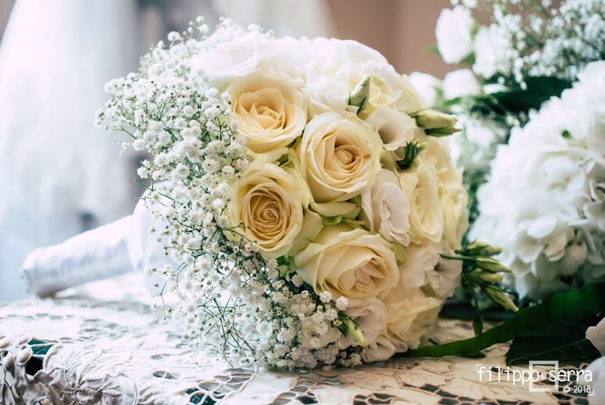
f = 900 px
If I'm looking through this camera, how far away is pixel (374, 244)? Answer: 0.511 m
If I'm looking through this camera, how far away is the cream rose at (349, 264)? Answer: 0.503 m
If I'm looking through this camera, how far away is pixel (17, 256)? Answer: 0.803 m
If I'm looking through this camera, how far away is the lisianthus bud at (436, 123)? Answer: 0.573 m
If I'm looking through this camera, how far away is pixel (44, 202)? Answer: 0.789 m
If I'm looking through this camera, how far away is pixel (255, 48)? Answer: 0.535 m
